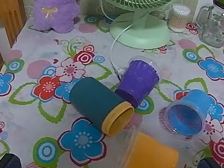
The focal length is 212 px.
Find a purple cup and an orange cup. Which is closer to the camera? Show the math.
Purple cup: pixel (138, 78), depth ≈ 38.1 cm
Orange cup: pixel (150, 159), depth ≈ 27.9 cm
Depths: 27.9 < 38.1
Answer: orange cup
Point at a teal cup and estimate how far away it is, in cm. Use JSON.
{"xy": [97, 104], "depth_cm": 34.8}
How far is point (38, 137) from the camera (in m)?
0.36
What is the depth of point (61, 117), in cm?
38.9
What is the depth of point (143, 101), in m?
0.42
